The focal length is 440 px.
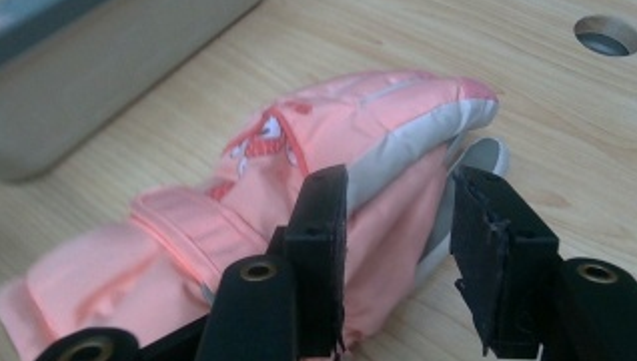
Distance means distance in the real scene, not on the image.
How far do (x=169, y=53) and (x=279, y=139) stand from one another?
18.3cm

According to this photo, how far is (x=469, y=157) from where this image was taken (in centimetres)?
22.9

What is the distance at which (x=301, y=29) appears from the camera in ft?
1.134

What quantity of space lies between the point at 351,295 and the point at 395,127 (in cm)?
6.8

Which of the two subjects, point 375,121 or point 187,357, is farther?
point 375,121

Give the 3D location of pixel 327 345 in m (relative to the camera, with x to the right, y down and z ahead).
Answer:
(0.002, 0.029, 0.076)

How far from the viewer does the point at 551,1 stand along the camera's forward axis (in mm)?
344

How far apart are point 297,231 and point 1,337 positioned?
0.746 feet

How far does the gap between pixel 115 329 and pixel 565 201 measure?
9.72 inches

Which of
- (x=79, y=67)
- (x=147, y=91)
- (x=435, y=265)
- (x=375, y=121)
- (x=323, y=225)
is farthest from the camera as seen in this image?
(x=147, y=91)

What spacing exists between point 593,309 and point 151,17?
0.965 feet

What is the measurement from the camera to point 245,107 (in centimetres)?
30.3

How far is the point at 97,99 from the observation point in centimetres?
28.4

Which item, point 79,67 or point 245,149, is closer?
point 245,149

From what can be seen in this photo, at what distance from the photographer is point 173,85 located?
12.59 inches

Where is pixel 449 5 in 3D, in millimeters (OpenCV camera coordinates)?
(108, -144, 350)

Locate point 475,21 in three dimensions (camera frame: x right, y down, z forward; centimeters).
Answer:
(12.5, -12.7, 33.7)

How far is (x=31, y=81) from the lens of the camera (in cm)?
24.4

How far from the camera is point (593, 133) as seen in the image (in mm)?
266

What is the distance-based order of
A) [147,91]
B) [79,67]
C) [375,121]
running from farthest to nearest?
[147,91] > [79,67] > [375,121]

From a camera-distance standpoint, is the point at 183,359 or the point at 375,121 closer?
the point at 183,359

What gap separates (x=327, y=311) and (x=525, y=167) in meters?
0.221

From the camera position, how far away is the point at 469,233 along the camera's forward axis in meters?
0.088
